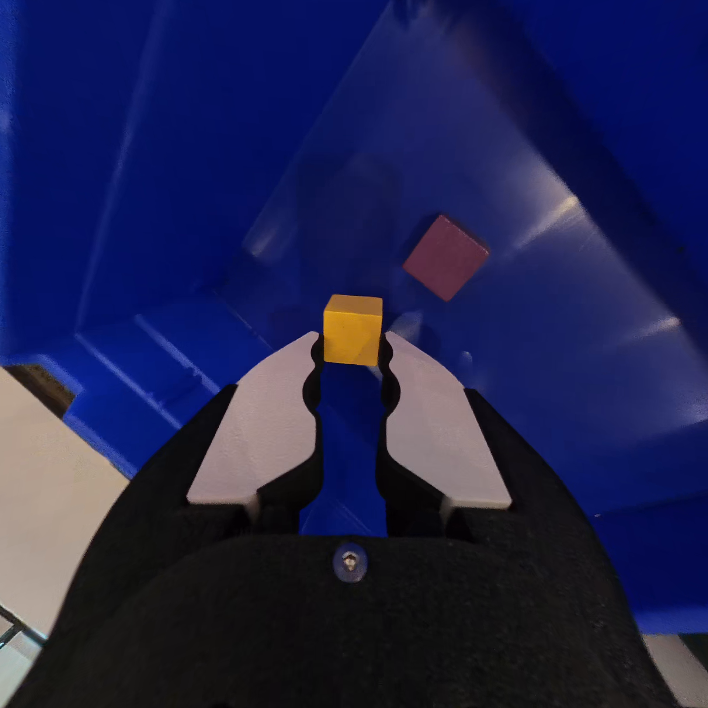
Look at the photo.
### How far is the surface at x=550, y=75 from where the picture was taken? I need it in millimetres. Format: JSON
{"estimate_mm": 104}

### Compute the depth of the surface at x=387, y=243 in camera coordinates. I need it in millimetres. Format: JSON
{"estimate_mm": 147}

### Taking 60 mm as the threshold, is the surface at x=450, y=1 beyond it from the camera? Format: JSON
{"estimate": true}

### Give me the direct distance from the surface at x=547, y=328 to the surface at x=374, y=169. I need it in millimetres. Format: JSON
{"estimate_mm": 110}

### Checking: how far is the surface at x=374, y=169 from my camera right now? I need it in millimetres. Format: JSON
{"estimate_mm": 135}

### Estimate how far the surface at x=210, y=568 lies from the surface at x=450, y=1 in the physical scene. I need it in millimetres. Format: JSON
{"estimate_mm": 178}

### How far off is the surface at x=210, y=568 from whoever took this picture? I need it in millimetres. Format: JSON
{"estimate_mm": 48}

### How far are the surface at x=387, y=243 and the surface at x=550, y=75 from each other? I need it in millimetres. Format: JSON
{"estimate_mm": 80}

